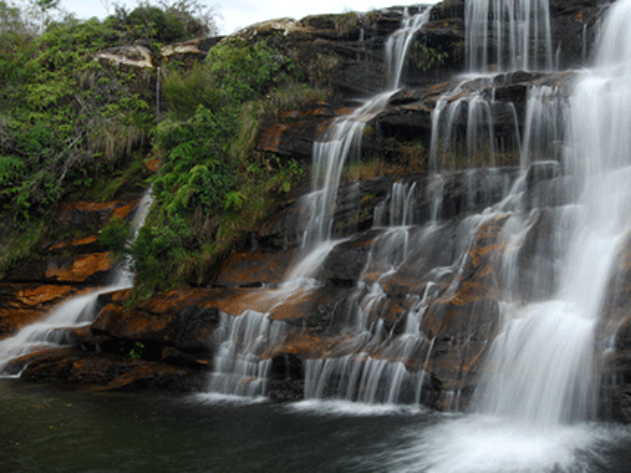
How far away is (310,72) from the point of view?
16.6 m

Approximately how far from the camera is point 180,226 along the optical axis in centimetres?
1212

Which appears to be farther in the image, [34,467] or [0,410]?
[0,410]

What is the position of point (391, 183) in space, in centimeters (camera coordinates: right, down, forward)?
(175, -120, 1150)

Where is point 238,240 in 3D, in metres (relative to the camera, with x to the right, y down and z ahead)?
(-1.78, 0.12, 12.11)

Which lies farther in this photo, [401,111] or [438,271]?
[401,111]

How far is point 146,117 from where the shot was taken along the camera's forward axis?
721 inches

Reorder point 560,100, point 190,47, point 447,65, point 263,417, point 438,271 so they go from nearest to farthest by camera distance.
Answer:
point 263,417 → point 438,271 → point 560,100 → point 447,65 → point 190,47

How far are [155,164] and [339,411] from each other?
11.6 m

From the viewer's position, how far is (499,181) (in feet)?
33.6

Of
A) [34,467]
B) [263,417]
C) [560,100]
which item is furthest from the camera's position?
[560,100]

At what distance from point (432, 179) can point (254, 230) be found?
432 cm

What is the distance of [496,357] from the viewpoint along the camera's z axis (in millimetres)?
7030

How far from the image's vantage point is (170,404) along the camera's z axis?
8198 mm

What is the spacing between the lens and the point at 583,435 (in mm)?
5641

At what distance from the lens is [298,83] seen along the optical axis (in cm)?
1637

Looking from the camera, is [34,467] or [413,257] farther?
[413,257]

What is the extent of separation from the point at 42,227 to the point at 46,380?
6.59 metres

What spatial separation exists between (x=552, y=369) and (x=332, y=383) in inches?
130

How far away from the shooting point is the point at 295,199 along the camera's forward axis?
1253 cm

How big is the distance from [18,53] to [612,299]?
69.3 ft

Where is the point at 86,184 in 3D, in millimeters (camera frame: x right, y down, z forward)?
(-7107, -1586, 16611)

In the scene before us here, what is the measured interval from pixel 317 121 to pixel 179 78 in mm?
3976
